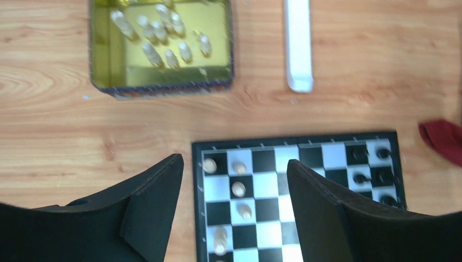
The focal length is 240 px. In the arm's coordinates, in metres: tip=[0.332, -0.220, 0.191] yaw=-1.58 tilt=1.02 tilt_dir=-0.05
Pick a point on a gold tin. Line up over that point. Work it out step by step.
Gold tin: at (163, 87)
Where the gripper would land: (228, 165)
Error right in the image ~ -0.080 m
Error up in the image ~ 0.090 m
Image right, in the arm's axes = (cos(yaw), sin(yaw)) = (cos(-1.58), sin(-1.58)) = (-0.009, -1.000)
Image up, in the arm's axes = (-sin(yaw), cos(yaw)) = (1.000, -0.009)
Move = error right * image right + error up * image up = -0.080 * (-0.009, -1.000) + 0.090 * (1.000, -0.009) = (0.091, 0.079) m
Target = tip + move = (0.332, -0.220) + (0.091, 0.079) = (0.423, -0.141) m
Length of the move = sqrt(0.091**2 + 0.079**2) = 0.121 m
Lined up to begin with (within 0.02 m)? 0.121 >= 0.02, so no
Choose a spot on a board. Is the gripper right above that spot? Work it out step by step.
Board: at (332, 155)
Where the gripper would land: (228, 165)
Error right in the image ~ 0.140 m
Error up in the image ~ 0.014 m
Image right, in the arm's axes = (cos(yaw), sin(yaw)) = (cos(-1.58), sin(-1.58)) = (-0.009, -1.000)
Image up, in the arm's axes = (-sin(yaw), cos(yaw)) = (1.000, -0.009)
Move = error right * image right + error up * image up = 0.140 * (-0.009, -1.000) + 0.014 * (1.000, -0.009) = (0.013, -0.140) m
Target = tip + move = (0.332, -0.220) + (0.013, -0.140) = (0.345, -0.360) m
Length of the move = sqrt(0.013**2 + (-0.140)**2) = 0.141 m
Lined up (within 0.02 m)? 0.141 >= 0.02, so no
